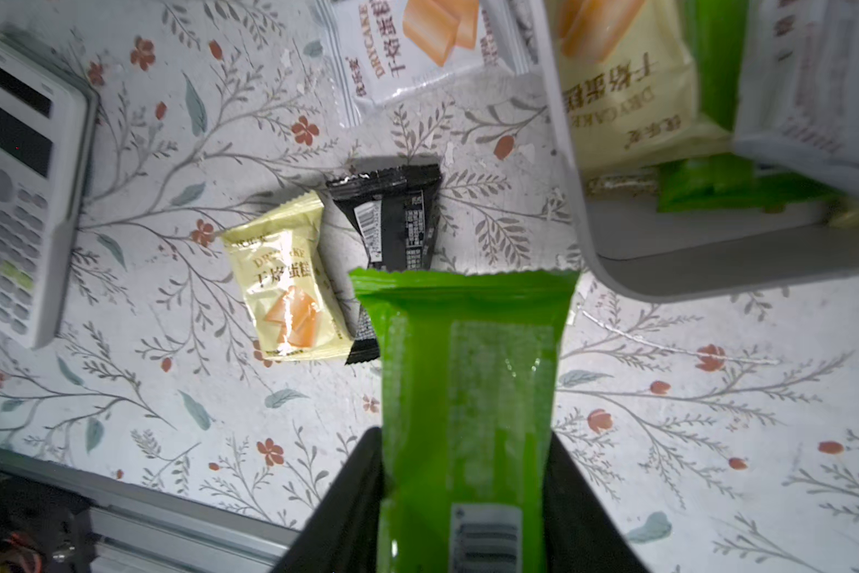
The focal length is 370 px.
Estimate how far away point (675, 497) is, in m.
0.18
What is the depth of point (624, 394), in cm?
17.5
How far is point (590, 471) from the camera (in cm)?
18.6
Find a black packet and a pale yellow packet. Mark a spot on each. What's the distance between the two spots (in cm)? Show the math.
Black packet: pixel (383, 199), depth: about 16.8 cm
Pale yellow packet: pixel (273, 247), depth: about 17.7 cm
Offset across the image: about 5.8 cm
Depth offset = 17.7 - 16.8 = 0.9 cm
Total distance = sqrt(offset across the image^2 + depth offset^2) = sqrt(5.8^2 + 0.9^2) = 5.9 cm
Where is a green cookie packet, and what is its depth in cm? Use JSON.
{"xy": [474, 464], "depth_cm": 6.7}
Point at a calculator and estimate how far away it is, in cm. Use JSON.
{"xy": [32, 233], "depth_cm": 22.0}
